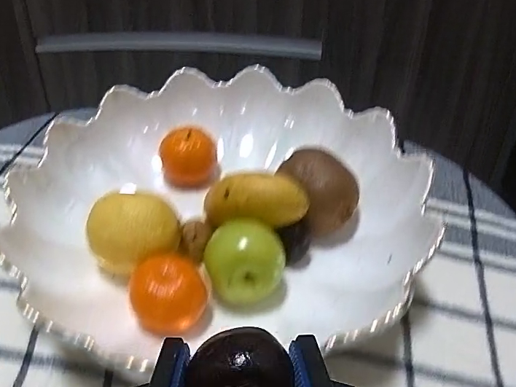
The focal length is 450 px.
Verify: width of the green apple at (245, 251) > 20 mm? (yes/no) yes
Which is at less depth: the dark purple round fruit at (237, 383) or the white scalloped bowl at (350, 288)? The dark purple round fruit is nearer.
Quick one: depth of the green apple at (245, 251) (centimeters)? It's 25.0 cm away.
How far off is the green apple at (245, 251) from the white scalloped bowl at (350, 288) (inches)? My estimate is 2.9 in.
